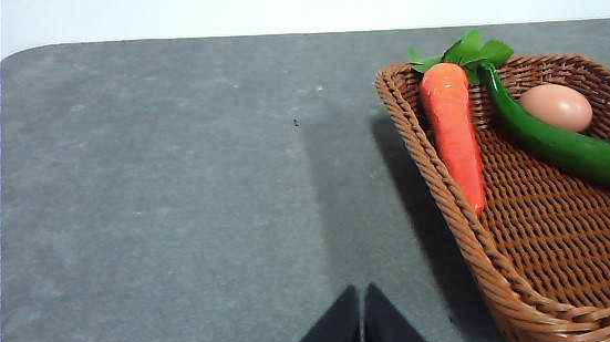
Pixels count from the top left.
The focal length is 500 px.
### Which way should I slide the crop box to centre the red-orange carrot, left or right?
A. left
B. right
B

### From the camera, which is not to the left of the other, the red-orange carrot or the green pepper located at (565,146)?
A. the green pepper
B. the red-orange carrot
A

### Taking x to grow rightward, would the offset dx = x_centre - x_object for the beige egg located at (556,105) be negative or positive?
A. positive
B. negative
B

